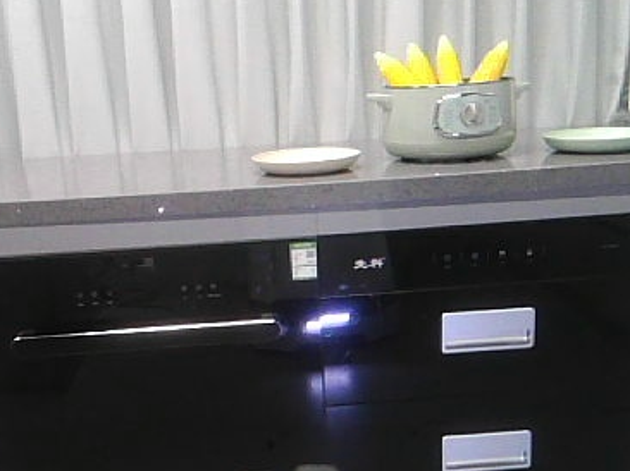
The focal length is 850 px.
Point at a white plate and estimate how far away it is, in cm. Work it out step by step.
Position in the image: (324, 159)
Endpoints: (253, 160), (355, 160)
Apparent size = 355 − 253 = 102 px
Real size ≈ 18.3 cm
Distance = focal length × real size ÷ apparent size = 850 × 18.3 ÷ 102 = 152.5 cm
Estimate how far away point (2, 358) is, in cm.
144.3
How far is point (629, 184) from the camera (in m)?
1.410
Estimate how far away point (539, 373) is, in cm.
151.9
